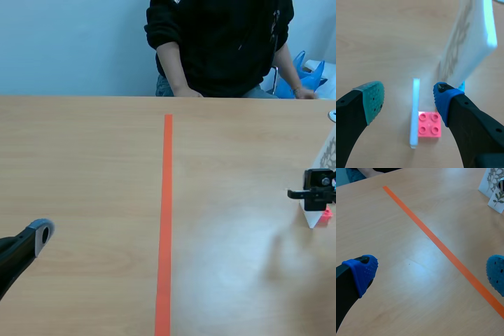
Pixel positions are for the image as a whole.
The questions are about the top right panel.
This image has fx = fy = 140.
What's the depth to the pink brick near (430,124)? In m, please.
Looking through the camera, the pink brick near (430,124) is about 0.184 metres away.

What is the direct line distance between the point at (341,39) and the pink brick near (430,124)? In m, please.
Taking depth into account, the point at (341,39) and the pink brick near (430,124) are 0.226 metres apart.

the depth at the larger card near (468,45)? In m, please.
In this image, the depth of the larger card near (468,45) is roughly 0.103 metres.

